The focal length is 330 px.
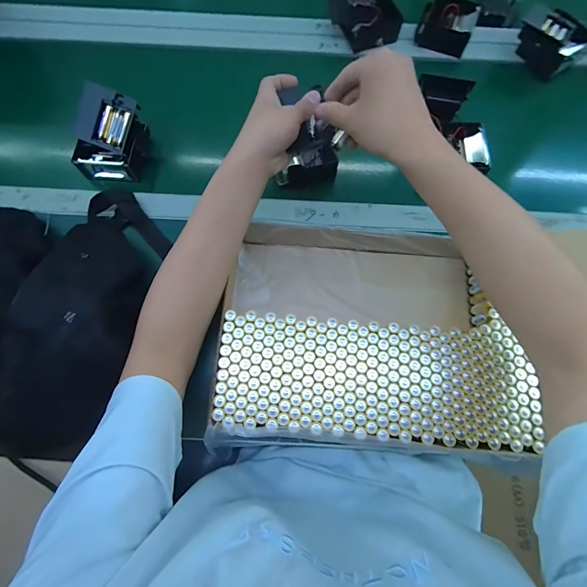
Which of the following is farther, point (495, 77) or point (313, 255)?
point (495, 77)

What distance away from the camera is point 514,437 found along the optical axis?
0.363 meters

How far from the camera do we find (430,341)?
39.2cm

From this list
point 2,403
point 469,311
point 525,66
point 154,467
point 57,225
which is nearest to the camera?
point 154,467

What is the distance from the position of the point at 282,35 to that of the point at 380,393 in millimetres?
653

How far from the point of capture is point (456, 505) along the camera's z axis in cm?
44.0

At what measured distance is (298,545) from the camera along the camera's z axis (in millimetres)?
279

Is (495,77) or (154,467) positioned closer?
(154,467)

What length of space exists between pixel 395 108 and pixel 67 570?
43.3 centimetres

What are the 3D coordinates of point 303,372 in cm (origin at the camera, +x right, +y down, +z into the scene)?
(1.2, 9.2, 38.4)

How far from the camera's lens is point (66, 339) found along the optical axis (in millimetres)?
363

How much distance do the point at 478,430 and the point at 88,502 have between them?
0.377 meters

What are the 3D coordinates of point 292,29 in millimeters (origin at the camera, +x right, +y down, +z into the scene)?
(-2, -489, 612)

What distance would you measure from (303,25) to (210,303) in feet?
1.838

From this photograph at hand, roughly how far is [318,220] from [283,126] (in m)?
0.149

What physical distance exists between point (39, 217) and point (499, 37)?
822 millimetres

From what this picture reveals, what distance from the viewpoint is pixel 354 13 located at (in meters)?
0.564

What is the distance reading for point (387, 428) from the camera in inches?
14.42

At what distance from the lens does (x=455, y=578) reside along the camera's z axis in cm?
23.5

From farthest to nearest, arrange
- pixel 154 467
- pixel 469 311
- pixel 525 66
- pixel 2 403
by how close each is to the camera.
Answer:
pixel 525 66 → pixel 469 311 → pixel 2 403 → pixel 154 467

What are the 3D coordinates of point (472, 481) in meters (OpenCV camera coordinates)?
(0.252, 0.264, 0.465)

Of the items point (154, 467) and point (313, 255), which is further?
point (313, 255)

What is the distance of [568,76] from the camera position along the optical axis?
2.086 ft
